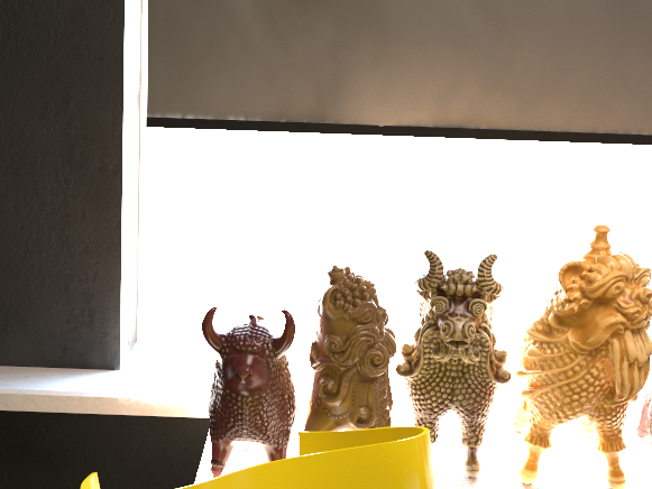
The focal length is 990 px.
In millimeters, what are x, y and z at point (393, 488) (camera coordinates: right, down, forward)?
(118, 426, 1812)

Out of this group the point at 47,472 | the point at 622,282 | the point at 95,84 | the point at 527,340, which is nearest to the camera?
the point at 622,282

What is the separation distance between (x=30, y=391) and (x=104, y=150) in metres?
0.71

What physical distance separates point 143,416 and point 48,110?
3.17 feet

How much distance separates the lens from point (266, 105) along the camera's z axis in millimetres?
2869

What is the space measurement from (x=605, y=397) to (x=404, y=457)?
29.2 inches

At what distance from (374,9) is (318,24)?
167 mm

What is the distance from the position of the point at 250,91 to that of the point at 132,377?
0.92 metres

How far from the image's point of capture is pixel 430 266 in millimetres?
2321

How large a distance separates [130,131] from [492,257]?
1247 millimetres

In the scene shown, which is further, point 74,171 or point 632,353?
point 74,171

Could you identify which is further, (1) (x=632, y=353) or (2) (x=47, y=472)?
(2) (x=47, y=472)

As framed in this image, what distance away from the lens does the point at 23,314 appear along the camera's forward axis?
3.00m

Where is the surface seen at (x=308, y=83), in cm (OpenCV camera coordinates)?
(-5, -47, 286)

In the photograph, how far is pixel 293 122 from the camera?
2.88 m

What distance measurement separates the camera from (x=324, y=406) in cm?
240

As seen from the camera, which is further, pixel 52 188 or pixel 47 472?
pixel 47 472

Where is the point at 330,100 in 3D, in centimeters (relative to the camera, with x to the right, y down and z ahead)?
(1, -42, 286)

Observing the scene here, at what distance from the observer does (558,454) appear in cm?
266

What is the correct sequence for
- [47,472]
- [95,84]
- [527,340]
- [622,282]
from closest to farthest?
[622,282] → [527,340] → [95,84] → [47,472]

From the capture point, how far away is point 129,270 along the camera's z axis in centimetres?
311

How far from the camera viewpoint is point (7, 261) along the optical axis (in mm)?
2967

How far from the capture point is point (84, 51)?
283 cm
